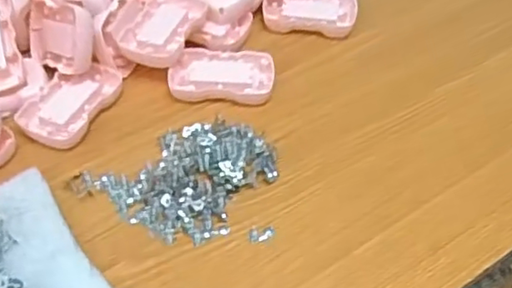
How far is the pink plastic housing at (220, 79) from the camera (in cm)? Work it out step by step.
Endpoints: (167, 73), (275, 78)
Real span: about 9.3 cm
Span in the image = sqrt((275 - 167)^2 + (78 - 73)^2) = 108 px
Focal length: about 590 px
Depth = focal length * real span / span in the image = 590 * 9.3 / 108 = 50.8 cm
